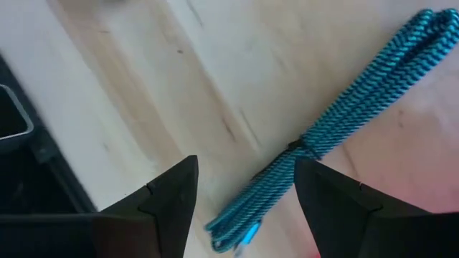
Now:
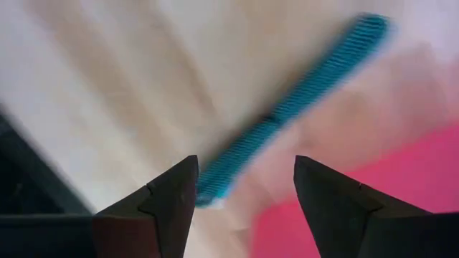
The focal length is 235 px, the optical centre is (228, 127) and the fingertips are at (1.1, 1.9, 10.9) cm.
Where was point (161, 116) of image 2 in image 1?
[186, 145]
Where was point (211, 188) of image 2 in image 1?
[234, 229]
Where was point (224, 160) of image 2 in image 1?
[248, 192]
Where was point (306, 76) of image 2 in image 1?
[344, 93]
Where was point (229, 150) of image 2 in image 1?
[253, 181]
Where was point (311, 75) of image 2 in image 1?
[349, 92]
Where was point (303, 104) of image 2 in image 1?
[342, 127]
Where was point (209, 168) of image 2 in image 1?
[233, 202]
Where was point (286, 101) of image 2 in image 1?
[319, 125]
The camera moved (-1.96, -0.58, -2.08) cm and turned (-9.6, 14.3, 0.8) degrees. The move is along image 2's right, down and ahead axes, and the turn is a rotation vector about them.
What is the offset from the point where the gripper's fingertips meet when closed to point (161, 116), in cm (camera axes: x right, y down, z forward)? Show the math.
In image 1: (186, 145)
Lens distortion: small
Corrected for the turn = (186, 145) rotated by (9.6, -14.3, -0.8) degrees = (121, 106)
Disparity in x = 121 - 161 = -40 px
Pixels from centre = 121 - 228 = -107 px
Depth = (focal length × move right - pixels from centre × move ahead) / disparity = (235 × (-1.96) - (-107) × (-2.08)) / (-40) = (-460.6 - 222.56) / (-40) = -683.16 / (-40) = 17.1 cm
Right of the camera = (x - centre x) × depth / focal length = (161 - 228) × 17.1 / 235 = -4.9 cm
Down from the camera = (y - centre y) × depth / focal length = (116 - 127) × 17.1 / 235 = -0.8 cm
Offset = (right, down, depth) - fingertips = (-4.9, -0.8, 17.1) - (1.1, 1.9, 10.9) = (-6.0, -2.7, 6.2) cm
Is that point where the fingertips would close? no
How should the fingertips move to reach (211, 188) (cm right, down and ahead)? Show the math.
In image 1: (234, 229)
Lens distortion: small
Corrected for the turn = (234, 229) rotated by (9.6, -14.3, -0.8) degrees = (177, 187)
Disparity in x = 177 - 211 = -34 px
Pixels from centre = 177 - 228 = -51 px
Depth = (focal length × move right - pixels from centre × move ahead) / disparity = (235 × (-1.96) - (-51) × (-2.08)) / (-34) = (-460.6 - 106.08) / (-34) = -566.68 / (-34) = 16.7 cm
Right of the camera = (x - centre x) × depth / focal length = (211 - 228) × 16.7 / 235 = -1.2 cm
Down from the camera = (y - centre y) × depth / focal length = (188 - 127) × 16.7 / 235 = 4.3 cm
Offset = (right, down, depth) - fingertips = (-1.2, 4.3, 16.7) - (1.1, 1.9, 10.9) = (-2.3, 2.4, 5.8) cm
Is that point where the fingertips would close? no
